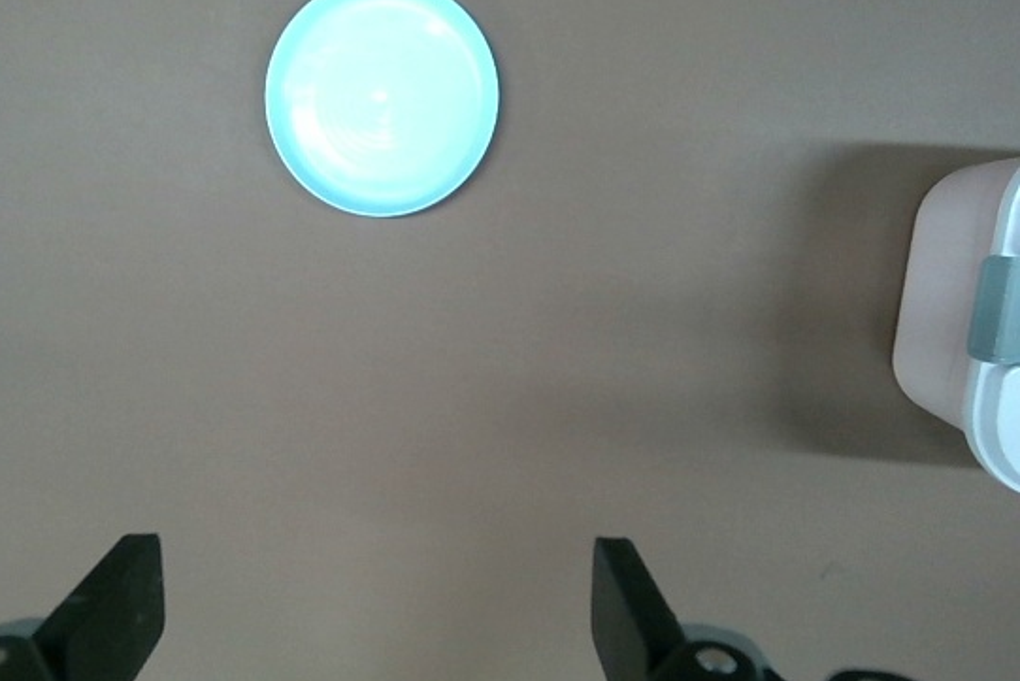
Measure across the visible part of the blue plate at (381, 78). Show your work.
True size ≈ 18.4 cm
Edge pixels: (266, 96), (498, 96)
Size in the image = 498 - 266 = 232 px
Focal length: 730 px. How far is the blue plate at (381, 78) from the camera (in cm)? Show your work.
Distance = focal length * true size / size in the image = 730 * 18.4 / 232 = 57.9 cm
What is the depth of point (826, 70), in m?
0.57
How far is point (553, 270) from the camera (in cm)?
60.2
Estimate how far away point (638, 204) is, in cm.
59.0
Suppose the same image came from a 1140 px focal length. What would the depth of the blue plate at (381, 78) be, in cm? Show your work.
Distance = focal length * true size / size in the image = 1140 * 18.4 / 232 = 90.4 cm
